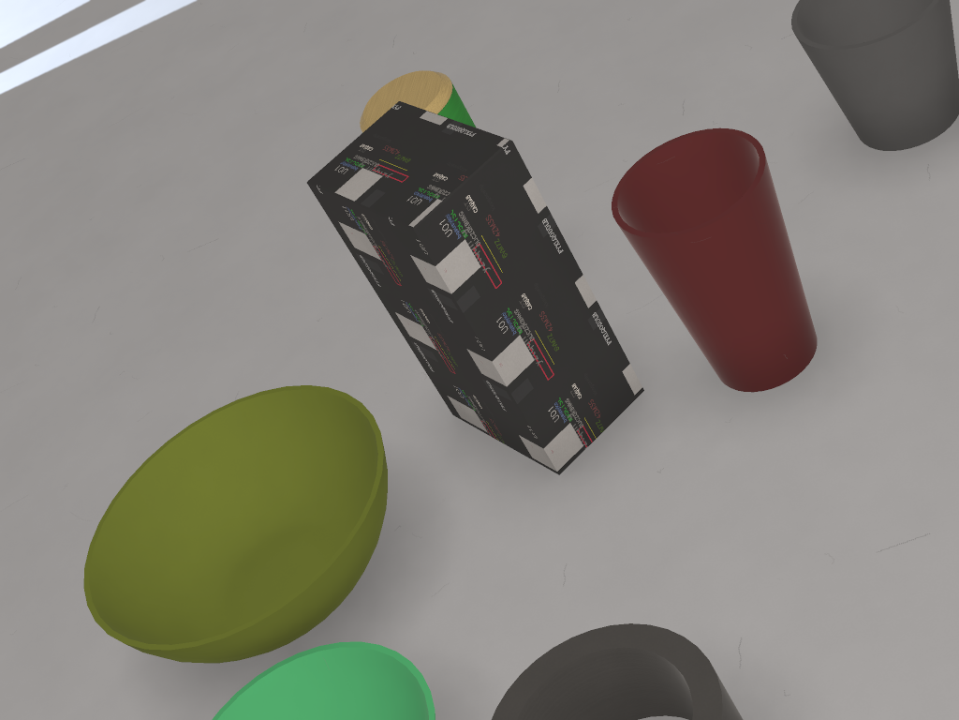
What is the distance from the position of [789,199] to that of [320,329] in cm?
28.5

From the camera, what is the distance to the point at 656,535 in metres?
0.823

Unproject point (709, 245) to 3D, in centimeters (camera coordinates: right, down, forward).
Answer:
(10.1, -5.0, 79.0)

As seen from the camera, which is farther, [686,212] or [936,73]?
[936,73]

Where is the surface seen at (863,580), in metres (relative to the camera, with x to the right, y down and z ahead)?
(0.161, 0.092, 0.754)

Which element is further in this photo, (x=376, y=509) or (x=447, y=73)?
(x=447, y=73)

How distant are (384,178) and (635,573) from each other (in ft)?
0.695

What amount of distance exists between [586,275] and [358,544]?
0.233 meters

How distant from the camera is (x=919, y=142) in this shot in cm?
94.0

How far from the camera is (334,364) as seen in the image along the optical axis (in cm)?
102.5

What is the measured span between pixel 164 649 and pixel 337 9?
25.72 inches

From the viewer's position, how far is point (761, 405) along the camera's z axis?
85.4cm

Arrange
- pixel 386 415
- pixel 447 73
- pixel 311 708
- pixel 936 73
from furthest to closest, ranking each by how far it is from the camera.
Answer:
pixel 447 73
pixel 386 415
pixel 936 73
pixel 311 708

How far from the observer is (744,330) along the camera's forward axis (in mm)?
830

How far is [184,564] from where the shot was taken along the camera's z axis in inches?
36.57

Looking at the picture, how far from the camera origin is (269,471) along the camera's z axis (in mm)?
945

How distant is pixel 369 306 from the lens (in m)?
1.052
